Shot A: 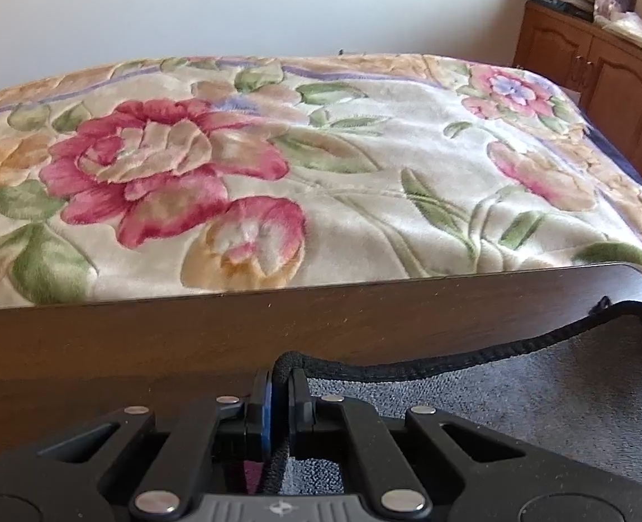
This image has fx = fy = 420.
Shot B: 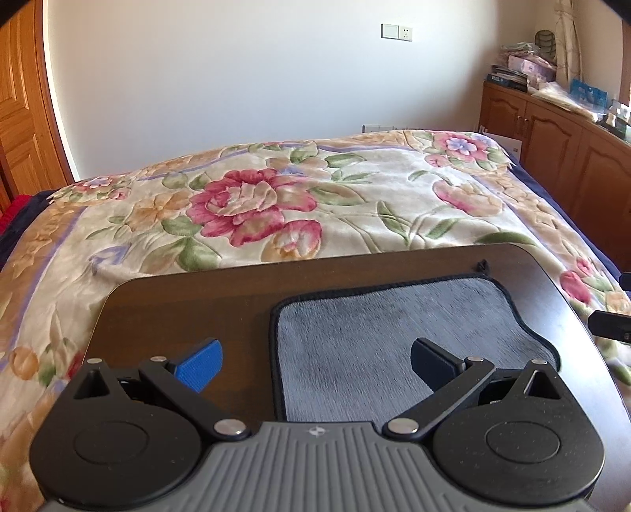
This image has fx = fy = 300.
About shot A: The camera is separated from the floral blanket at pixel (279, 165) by 391 mm.
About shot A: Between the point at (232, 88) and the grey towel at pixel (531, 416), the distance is 506 mm.
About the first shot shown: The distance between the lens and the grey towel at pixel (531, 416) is 191 mm.
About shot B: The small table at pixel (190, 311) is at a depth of 325 mm.
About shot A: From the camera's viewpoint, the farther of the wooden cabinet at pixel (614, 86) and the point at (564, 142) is the wooden cabinet at pixel (614, 86).
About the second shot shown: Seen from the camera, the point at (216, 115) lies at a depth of 1246 mm.
